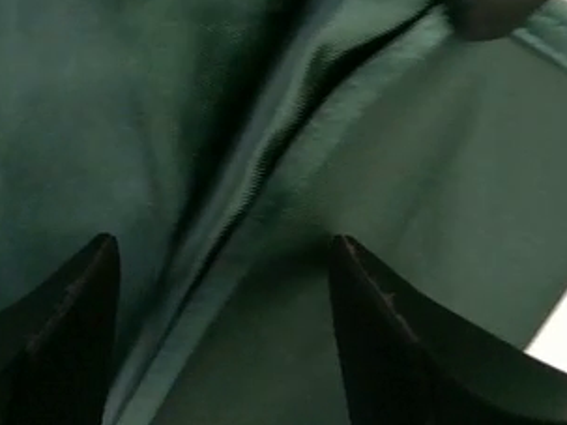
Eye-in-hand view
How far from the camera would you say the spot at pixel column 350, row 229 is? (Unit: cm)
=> approx. 15.8 cm
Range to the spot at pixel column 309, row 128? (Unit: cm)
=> approx. 14.6 cm
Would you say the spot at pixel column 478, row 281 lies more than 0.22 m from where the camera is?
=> nope
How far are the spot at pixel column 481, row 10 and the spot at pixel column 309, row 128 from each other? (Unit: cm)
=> approx. 4.3 cm
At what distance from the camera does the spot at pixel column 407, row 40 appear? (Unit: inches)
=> approx. 5.6 in
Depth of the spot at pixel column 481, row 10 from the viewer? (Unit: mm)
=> approx. 114 mm
